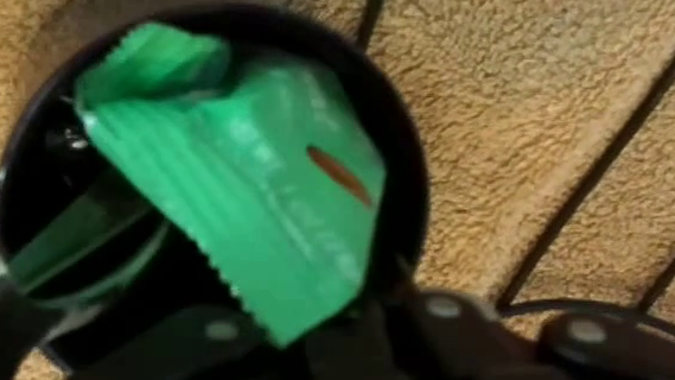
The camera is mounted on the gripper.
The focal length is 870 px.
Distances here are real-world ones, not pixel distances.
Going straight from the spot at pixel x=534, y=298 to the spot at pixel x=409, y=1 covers 11 centimeters.
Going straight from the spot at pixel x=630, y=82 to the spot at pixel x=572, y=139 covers 2 centimeters.
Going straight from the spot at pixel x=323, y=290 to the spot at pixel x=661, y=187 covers 20 centimeters.
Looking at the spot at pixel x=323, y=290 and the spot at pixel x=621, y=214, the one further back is the spot at pixel x=621, y=214.
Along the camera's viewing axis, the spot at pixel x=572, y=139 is 28 centimeters out.
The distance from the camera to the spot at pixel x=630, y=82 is 28 centimeters.
